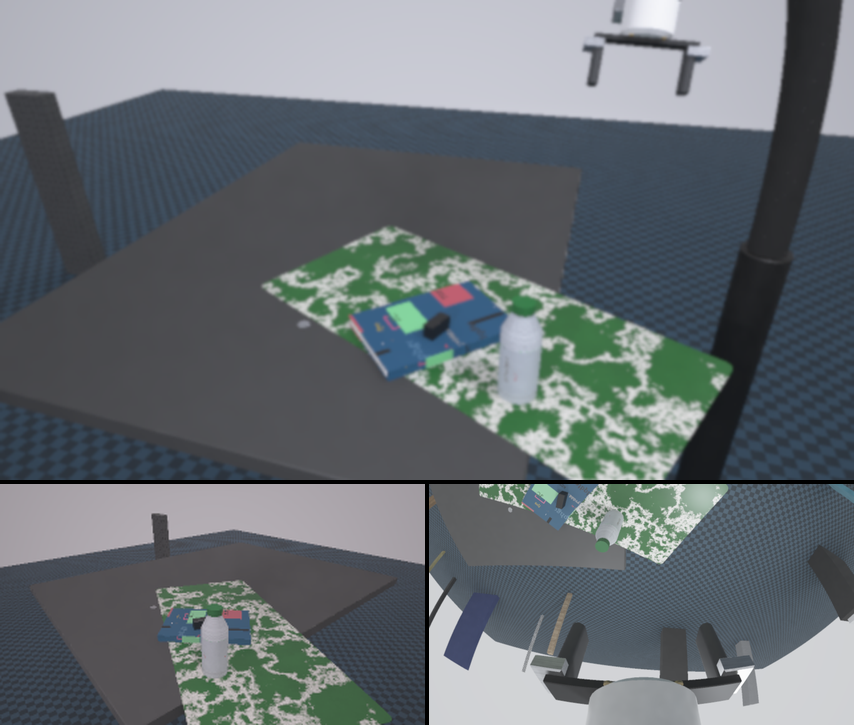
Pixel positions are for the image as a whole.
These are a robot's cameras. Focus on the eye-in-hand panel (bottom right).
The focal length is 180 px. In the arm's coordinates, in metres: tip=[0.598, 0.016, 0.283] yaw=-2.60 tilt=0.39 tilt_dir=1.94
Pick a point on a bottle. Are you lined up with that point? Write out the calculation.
Bottle: pixel (608, 530)
Going straight down, the gripper lands at: (652, 487)
Error right in the image ≈ -0.091 m
Error up in the image ≈ -0.069 m
Image right, in the arm's axes = (cos(yaw), sin(yaw)) = (cos(-2.60), sin(-2.60)) = (-0.857, -0.516)
Image up, in the arm's axes = (-sin(yaw), cos(yaw)) = (0.516, -0.857)
Move = error right × image right + error up × image up = -0.091 × (-0.857, -0.516) + (-0.069) × (0.516, -0.857) = (0.042, 0.106) m
Goal = tip + move = (0.598, 0.016) + (0.042, 0.106) = (0.640, 0.122) m
Length of the move = √(0.042² + 0.106²) = 0.114 m
Lined up (within 0.02 m)? 0.114 ≥ 0.02, so no
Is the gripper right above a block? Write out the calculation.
Block: pixel (562, 499)
Going straight down, the gripper lands at: (652, 487)
Error right in the image ≈ -0.222 m
Error up in the image ≈ -0.006 m
Image right, in the arm's axes = (cos(yaw), sin(yaw)) = (cos(-2.60), sin(-2.60)) = (-0.857, -0.516)
Image up, in the arm's axes = (-sin(yaw), cos(yaw)) = (0.516, -0.857)
Move = error right × image right + error up × image up = -0.222 × (-0.857, -0.516) + (-0.006) × (0.516, -0.857) = (0.187, 0.120) m
Goal = tip + move = (0.598, 0.016) + (0.187, 0.120) = (0.785, 0.136) m
Length of the move = √(0.187² + 0.120²) = 0.222 m
Lined up (within 0.02 m)? 0.222 ≥ 0.02, so no
